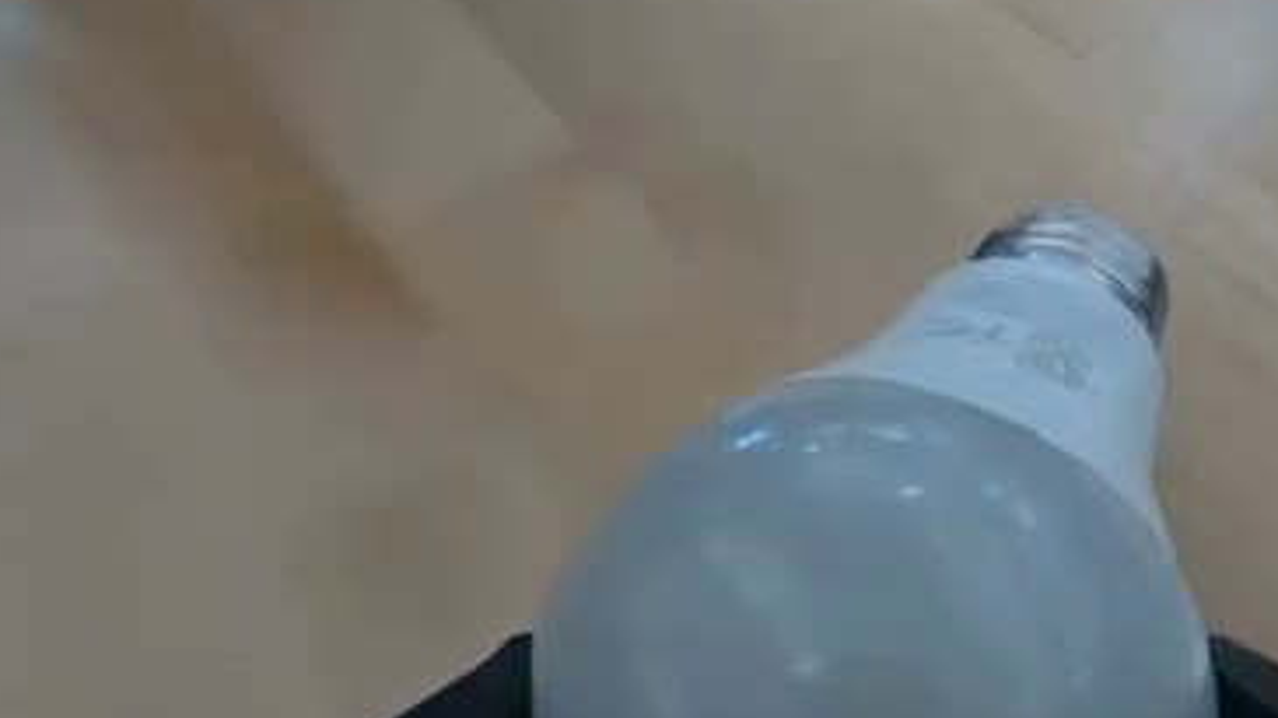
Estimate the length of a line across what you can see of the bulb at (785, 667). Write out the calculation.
True size: about 5.2 cm
Endpoints: (538, 696), (1195, 619)
Size in pixels = sqrt((1195 - 538)^2 + (696 - 619)^2) = 661 px
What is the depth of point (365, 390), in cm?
20.6
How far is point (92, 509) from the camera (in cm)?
20.1
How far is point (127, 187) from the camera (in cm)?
24.5
